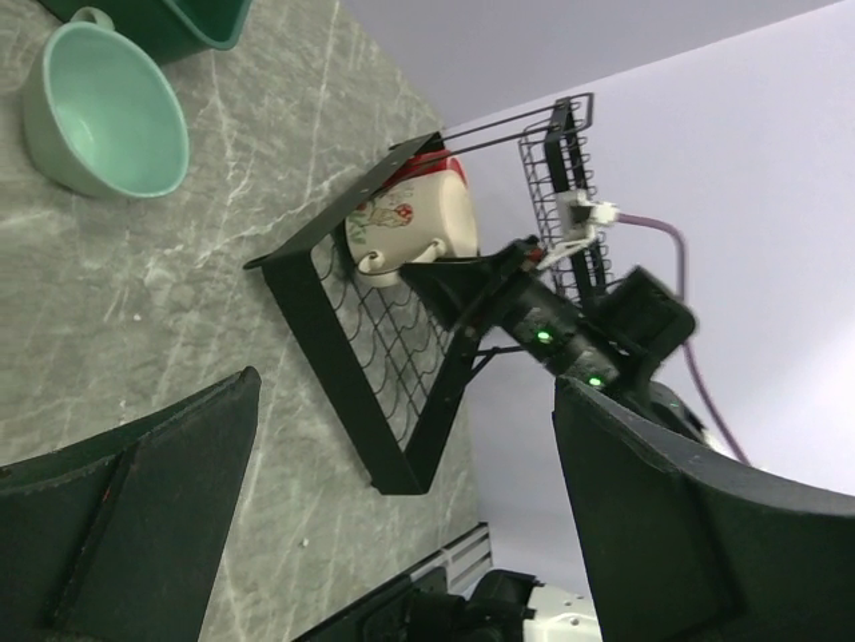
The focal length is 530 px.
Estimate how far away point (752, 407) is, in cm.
72.5
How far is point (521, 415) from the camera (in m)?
0.857
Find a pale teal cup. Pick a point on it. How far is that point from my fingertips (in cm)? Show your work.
Where the fingertips would meet: pixel (404, 386), depth ≈ 14.9 cm
Pale teal cup: pixel (104, 127), depth ≈ 32.8 cm
Forward = object depth − fingertip depth = 32.8 − 14.9 = 17.9 cm
Right of the fingertips ≈ -19.8 cm
Down from the fingertips ≈ -14.2 cm
Total distance = √(forward² + right² + down²) = √(17.9² + (-19.8)² + (-14.2)²) = 30.2 cm
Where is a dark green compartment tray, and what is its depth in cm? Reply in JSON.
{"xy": [174, 30], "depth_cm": 31.9}
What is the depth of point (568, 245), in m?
0.438
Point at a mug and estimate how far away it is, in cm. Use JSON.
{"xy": [420, 221], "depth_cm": 51.1}
